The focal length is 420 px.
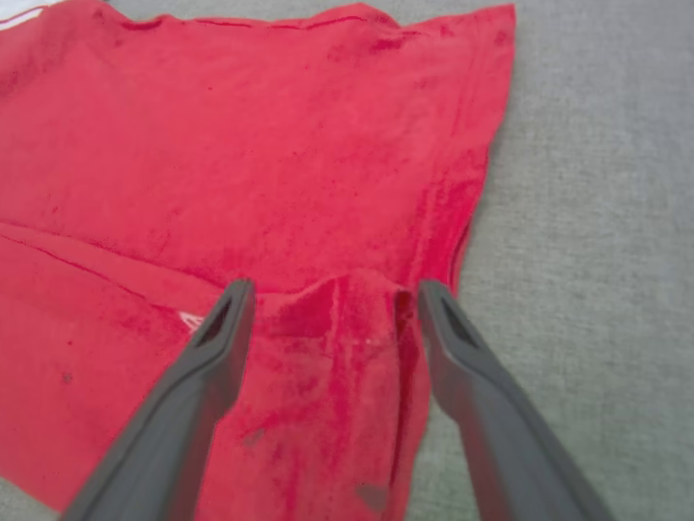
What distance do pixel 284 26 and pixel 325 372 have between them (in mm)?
190

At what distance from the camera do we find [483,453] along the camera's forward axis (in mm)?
69

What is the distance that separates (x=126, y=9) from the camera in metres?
0.283

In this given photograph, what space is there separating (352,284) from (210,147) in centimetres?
10.0

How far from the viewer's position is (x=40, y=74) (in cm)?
24.1

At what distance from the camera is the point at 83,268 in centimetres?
15.4

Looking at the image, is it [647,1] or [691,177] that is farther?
[647,1]

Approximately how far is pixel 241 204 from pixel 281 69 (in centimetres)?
8.3

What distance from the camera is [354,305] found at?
130 millimetres

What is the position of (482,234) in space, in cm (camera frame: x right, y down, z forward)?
(4.7, -0.9, 14.4)

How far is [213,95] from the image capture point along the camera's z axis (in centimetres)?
20.2

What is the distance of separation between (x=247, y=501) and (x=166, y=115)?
176 millimetres

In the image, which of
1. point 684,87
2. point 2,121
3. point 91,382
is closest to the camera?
point 91,382

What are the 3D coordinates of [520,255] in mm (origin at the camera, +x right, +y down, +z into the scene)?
(58, -2, 139)

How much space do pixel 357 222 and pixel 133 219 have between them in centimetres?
9.5

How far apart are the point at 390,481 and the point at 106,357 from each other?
10.4cm

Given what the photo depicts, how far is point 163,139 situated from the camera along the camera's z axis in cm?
19.1

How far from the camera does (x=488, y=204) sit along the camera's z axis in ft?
0.492

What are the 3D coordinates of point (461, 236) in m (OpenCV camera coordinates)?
(0.038, -0.008, 0.140)

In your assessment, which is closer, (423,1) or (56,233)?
(56,233)

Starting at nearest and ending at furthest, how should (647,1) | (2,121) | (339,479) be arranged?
(339,479) < (647,1) < (2,121)

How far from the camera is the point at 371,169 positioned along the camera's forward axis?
0.531 feet

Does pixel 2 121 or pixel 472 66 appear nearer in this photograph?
pixel 472 66
